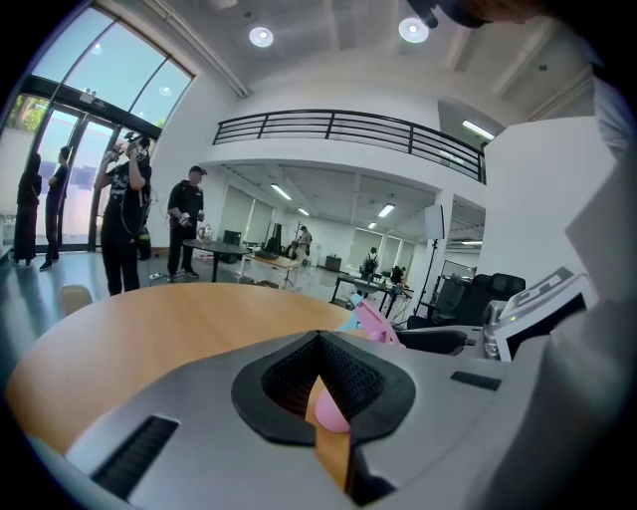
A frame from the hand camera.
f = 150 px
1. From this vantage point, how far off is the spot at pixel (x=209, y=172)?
approx. 297.3 centimetres
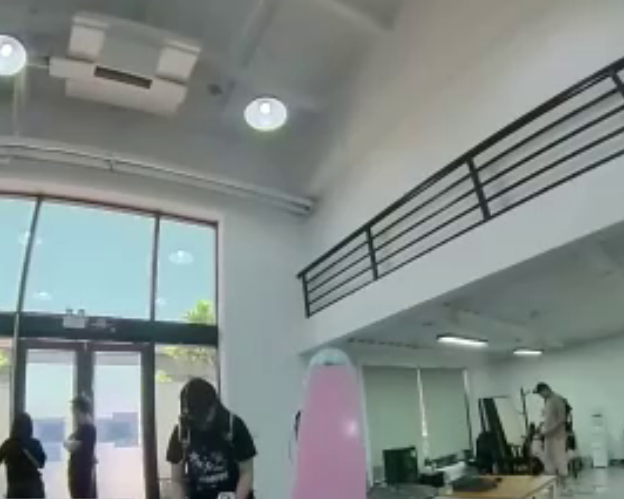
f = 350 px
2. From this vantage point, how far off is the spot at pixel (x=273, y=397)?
approx. 412.9 centimetres
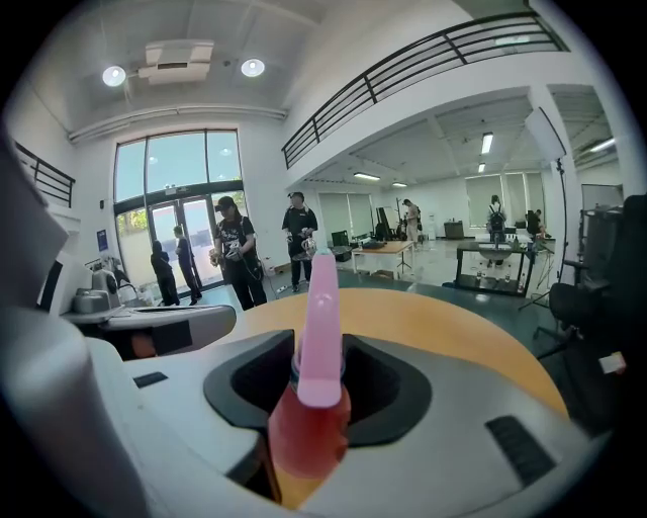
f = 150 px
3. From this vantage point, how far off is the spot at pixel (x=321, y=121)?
approx. 249.2 centimetres
